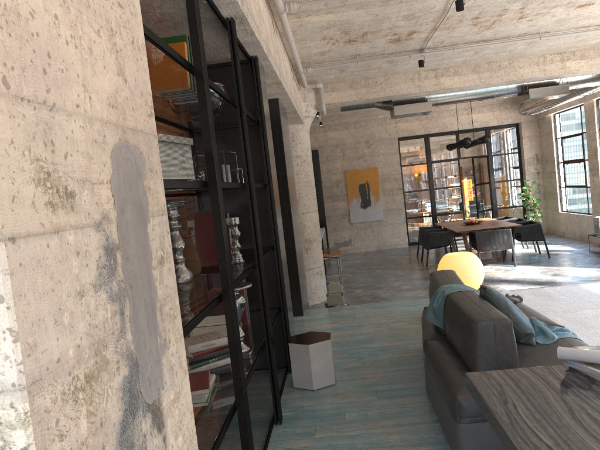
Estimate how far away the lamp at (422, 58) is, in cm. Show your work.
Opposite edges: (422, 49), (421, 68)
Actual size ≈ 25.0 cm
Size in pixels = √((422 − 421)² + (68 − 49)²) = 19 px
Focal length ≈ 520 px
Distance from the camera = focal length × actual size ÷ size in pixels = 520 × 25.0 ÷ 19 = 684.2 cm
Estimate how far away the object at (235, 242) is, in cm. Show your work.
Opposite edges: (228, 213), (234, 264)
Actual size ≈ 34.1 cm
Size in pixels = √((234 − 228)² + (264 − 213)²) = 51 px
Distance from the camera = focal length × actual size ÷ size in pixels = 520 × 34.1 ÷ 51 = 347.7 cm
